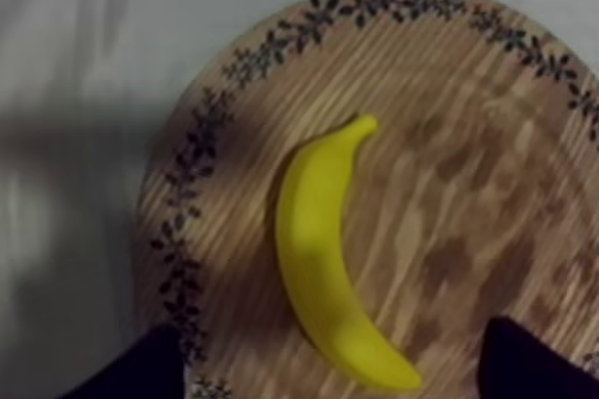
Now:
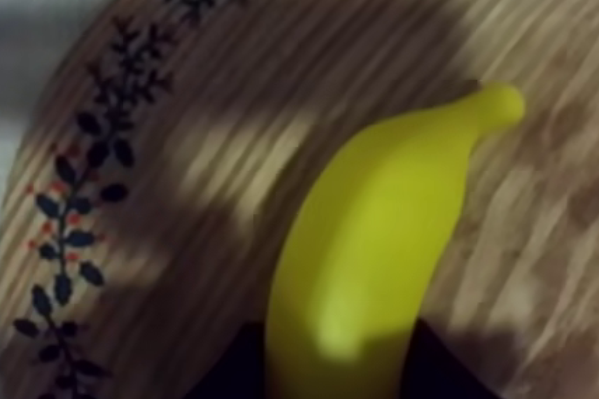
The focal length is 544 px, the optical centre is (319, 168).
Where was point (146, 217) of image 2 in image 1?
[222, 183]
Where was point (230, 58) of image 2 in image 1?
[260, 106]
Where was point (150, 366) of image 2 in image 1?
[223, 262]
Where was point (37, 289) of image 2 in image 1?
[164, 222]
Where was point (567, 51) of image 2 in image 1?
[428, 91]
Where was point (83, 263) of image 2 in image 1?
[190, 207]
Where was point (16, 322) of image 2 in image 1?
[151, 242]
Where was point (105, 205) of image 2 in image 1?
[201, 178]
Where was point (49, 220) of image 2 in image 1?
[170, 188]
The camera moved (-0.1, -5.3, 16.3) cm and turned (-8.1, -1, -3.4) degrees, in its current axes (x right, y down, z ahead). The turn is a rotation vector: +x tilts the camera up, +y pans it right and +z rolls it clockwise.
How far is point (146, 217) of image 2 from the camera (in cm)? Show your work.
Match in image 1: (222, 183)
Lens distortion: too large to triangulate
Depth by eye: about 14.9 cm
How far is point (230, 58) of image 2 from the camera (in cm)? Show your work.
Match in image 1: (260, 106)
Lens distortion: small
Without the rotation = (260, 106) rotated by (8.1, 1, 3.4) degrees = (274, 23)
Disparity in x = 274 - 230 = 44 px
Pixels from centre = 274 - 319 = -45 px
Depth = (focal length * move right - pixels from centre * move ahead) / disparity = (544 * (-0.1) - (-45) * 16.3) / 44 = (-54.4 - (-733.5)) / 44 = 679.1 / 44 = 15.4 cm
